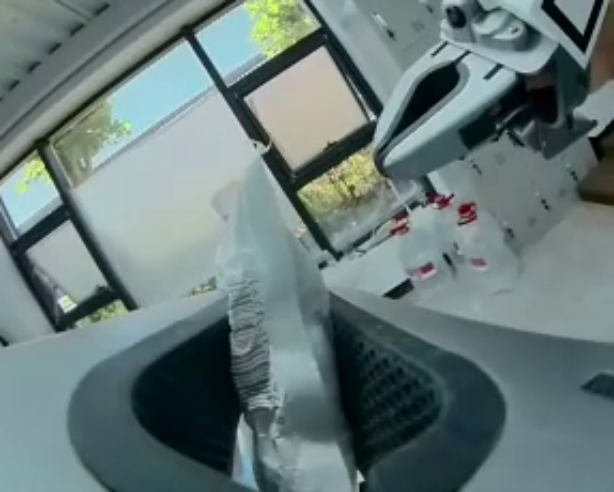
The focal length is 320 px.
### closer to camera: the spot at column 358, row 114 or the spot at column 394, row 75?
The spot at column 394, row 75.

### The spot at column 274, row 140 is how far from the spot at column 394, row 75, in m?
Approximately 1.19 meters.

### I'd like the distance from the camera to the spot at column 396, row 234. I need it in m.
Approximately 2.33 meters.

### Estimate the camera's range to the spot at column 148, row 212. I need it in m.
Approximately 2.79 meters.

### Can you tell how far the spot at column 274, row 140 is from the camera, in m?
Approximately 2.66 meters.

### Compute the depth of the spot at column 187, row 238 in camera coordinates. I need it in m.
Approximately 2.87 meters.

